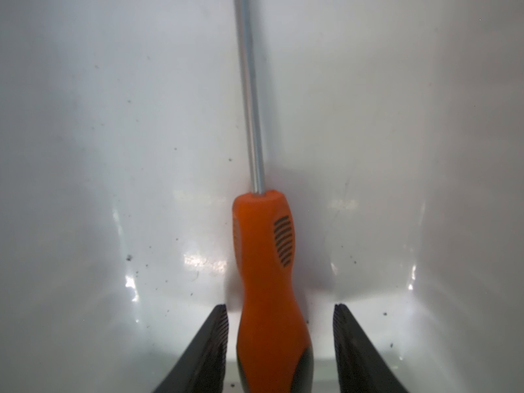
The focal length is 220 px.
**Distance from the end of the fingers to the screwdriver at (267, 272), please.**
3.0 cm

